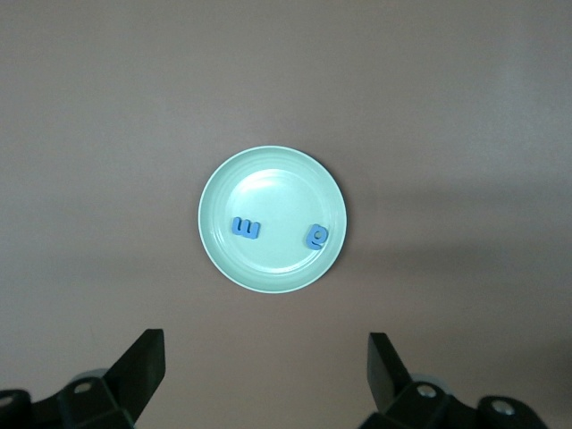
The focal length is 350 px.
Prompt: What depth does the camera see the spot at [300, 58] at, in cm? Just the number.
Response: 45.3

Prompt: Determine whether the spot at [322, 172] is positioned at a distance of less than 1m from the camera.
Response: Yep.

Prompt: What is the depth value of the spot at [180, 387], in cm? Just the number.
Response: 53.8

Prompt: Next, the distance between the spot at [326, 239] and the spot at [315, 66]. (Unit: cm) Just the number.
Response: 22.9

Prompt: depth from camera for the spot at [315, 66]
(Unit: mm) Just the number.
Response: 453

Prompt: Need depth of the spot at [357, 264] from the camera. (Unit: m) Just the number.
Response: 0.485

